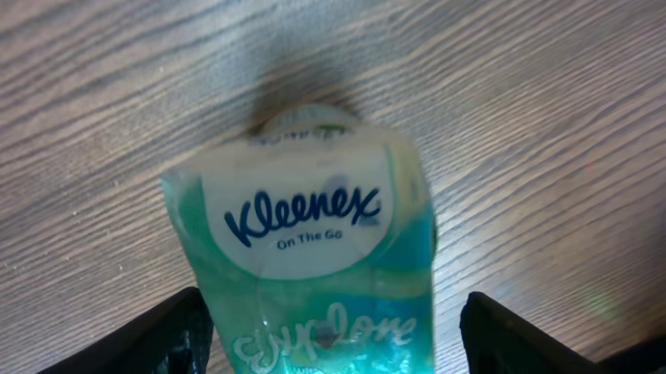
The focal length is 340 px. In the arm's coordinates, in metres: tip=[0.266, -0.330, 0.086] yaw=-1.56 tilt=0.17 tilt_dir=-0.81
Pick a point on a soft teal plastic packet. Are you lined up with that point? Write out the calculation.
Soft teal plastic packet: pixel (299, 206)
Going straight down, the gripper lands at: (330, 307)
Error right in the picture ≈ -0.009 m
Error up in the picture ≈ 0.038 m
Picture right, in the arm's axes = (cos(yaw), sin(yaw)) = (cos(-1.56), sin(-1.56)) = (0.011, -1.000)
Picture up, in the arm's axes = (-sin(yaw), cos(yaw)) = (1.000, 0.011)
Move = error right * picture right + error up * picture up = -0.009 * (0.011, -1.000) + 0.038 * (1.000, 0.011) = (0.038, 0.009) m
New position = tip + move = (0.266, -0.330) + (0.038, 0.009) = (0.304, -0.321) m
Distance to move = sqrt(0.038^2 + 0.009^2) = 0.039 m
Lined up (within 0.02 m)? 0.039 >= 0.02, so no
